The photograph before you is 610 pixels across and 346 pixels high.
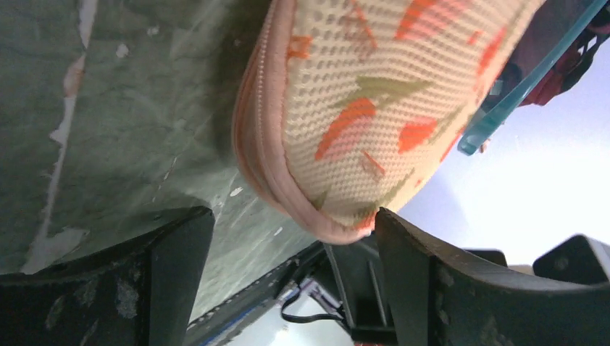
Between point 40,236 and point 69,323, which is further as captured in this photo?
point 40,236

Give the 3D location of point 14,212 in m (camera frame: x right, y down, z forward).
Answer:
(-0.074, 0.010, 0.078)

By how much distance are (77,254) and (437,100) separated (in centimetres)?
14.6

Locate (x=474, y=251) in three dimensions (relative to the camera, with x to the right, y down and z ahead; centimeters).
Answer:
(11.3, 5.2, 20.7)

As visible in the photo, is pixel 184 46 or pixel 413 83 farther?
pixel 413 83

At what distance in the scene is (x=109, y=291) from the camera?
0.072 meters

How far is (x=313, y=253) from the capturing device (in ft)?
1.353

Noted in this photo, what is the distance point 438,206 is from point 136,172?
0.641 meters

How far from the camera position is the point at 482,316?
5.9 cm

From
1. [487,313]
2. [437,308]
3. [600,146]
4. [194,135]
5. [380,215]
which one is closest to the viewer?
[487,313]

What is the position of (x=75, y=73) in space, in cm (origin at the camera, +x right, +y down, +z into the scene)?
(-5.2, -2.2, 6.9)

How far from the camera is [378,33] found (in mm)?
92

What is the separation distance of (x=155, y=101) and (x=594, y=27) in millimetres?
429

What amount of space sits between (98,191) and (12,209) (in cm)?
2.0

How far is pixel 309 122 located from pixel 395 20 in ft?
0.129

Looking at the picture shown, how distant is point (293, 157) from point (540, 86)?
39.7 cm

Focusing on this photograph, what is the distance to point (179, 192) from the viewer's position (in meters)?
0.125

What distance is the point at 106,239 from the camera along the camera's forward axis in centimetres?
10.9

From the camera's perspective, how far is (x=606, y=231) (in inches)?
20.20

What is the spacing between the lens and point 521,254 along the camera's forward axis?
577mm

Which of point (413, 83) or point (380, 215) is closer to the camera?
point (413, 83)

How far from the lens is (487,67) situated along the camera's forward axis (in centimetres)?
13.8

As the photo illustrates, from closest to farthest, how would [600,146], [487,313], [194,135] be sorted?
1. [487,313]
2. [194,135]
3. [600,146]
